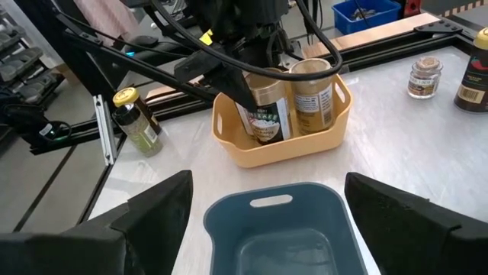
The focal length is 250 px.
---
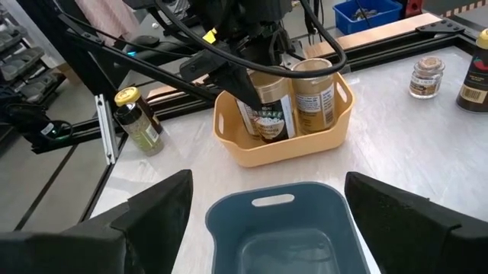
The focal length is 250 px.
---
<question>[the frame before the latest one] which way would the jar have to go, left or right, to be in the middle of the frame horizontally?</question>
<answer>left</answer>
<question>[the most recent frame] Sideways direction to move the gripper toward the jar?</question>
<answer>right</answer>
